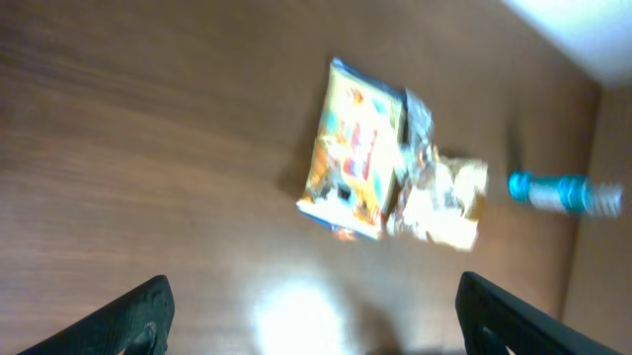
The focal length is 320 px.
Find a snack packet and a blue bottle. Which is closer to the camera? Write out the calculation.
Snack packet: at (346, 197), depth ~ 42.9 cm
Blue bottle: at (565, 193), depth ~ 60.7 cm
Compare the depths: 42.9 < 60.7
Closer to the camera: snack packet
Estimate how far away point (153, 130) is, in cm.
36.3
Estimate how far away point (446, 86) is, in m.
0.587
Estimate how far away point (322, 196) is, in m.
0.415
